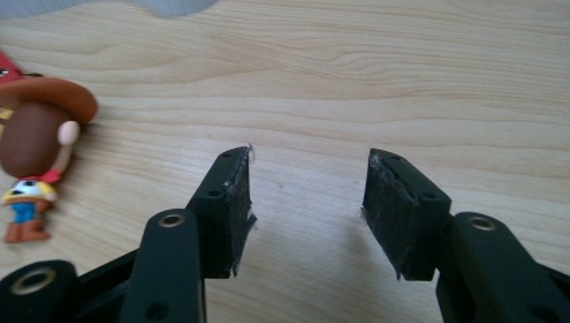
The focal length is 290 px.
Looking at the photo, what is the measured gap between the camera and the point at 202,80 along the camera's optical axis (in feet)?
0.56

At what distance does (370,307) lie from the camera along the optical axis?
0.10 meters

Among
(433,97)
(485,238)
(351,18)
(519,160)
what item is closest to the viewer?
(485,238)

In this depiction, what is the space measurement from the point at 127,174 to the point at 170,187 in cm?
2.4

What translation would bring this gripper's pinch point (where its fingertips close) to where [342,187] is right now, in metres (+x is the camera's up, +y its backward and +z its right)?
(-0.005, -0.016, 0.017)

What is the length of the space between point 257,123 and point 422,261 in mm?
101

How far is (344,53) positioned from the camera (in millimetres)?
177

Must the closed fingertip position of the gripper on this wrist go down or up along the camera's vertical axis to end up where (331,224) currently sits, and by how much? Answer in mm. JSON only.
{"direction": "down", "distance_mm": 19}

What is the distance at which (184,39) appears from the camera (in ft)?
0.63

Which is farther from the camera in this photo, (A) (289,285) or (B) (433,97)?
(B) (433,97)

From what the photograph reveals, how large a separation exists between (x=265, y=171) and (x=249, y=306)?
5.6 cm

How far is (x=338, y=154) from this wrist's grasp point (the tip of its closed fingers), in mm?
32

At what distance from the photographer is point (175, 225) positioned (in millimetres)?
66

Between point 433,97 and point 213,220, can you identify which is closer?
point 213,220

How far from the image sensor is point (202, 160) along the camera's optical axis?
0.14 meters

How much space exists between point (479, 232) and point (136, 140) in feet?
0.48

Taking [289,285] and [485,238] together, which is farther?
[289,285]

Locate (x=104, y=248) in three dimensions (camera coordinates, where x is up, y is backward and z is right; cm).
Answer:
(-3.6, -11.9, -7.4)

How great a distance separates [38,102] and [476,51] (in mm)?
231

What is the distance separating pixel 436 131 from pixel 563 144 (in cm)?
5.7

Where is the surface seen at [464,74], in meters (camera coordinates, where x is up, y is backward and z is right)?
(0.049, -0.163, 0.101)

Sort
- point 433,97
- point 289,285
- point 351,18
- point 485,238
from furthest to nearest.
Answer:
point 351,18 → point 433,97 → point 289,285 → point 485,238

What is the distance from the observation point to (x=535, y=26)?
183 mm

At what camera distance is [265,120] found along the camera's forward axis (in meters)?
0.15

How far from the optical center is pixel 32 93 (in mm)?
125

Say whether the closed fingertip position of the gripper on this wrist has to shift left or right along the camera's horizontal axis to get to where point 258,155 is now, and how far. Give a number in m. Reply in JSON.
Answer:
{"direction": "left", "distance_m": 0.021}

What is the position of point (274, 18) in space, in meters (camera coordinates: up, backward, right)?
(0.098, -0.200, -0.007)
